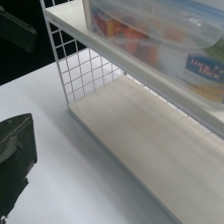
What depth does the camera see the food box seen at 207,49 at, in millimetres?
About 136 millimetres
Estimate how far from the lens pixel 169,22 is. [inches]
About 5.7 inches
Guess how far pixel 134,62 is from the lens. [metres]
About 0.206 metres
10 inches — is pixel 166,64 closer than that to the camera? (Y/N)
Y
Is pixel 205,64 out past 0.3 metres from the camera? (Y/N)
N
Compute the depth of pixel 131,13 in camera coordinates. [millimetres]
About 172 millimetres
